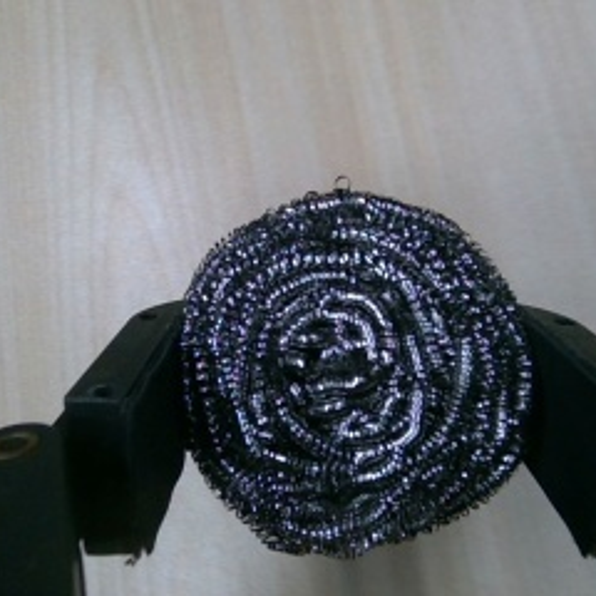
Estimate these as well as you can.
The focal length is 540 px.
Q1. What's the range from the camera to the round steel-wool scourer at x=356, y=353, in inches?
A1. Looks like 2.7 in.

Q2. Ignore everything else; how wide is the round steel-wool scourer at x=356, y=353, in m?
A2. Something like 0.047 m.

